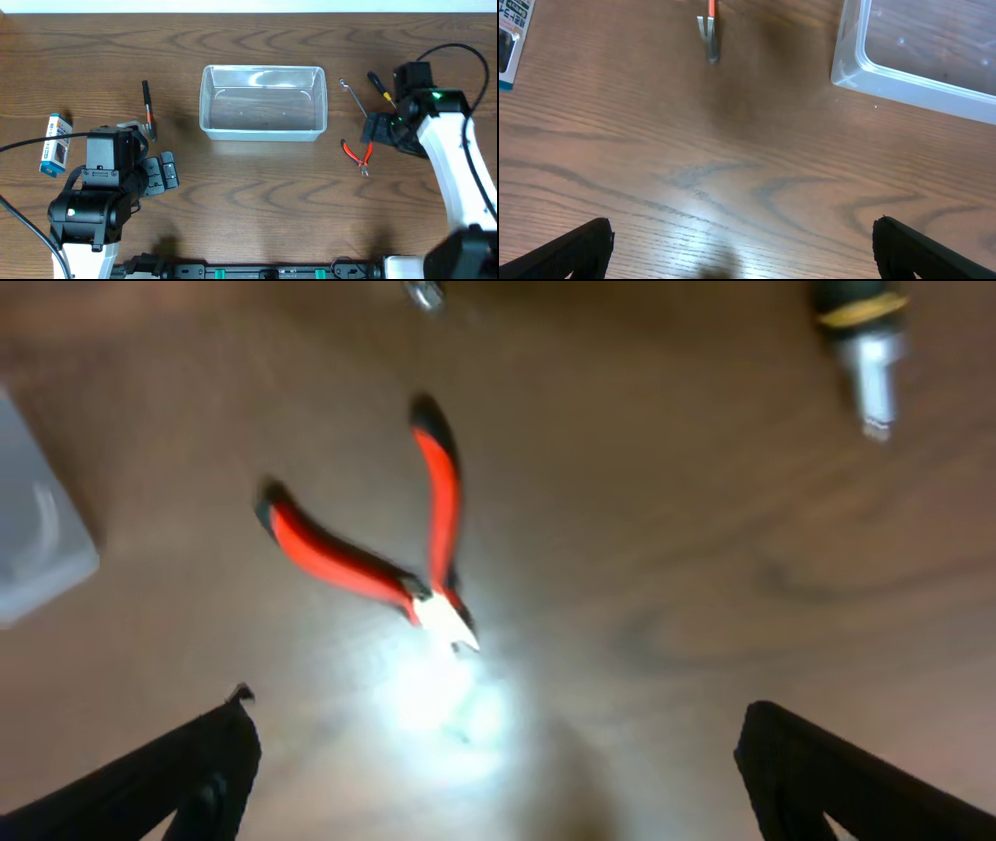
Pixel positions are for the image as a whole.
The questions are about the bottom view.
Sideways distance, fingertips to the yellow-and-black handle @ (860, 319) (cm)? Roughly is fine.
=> That's 14 cm to the right.
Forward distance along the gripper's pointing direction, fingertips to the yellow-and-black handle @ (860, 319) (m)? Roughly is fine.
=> About 0.14 m along the axis.
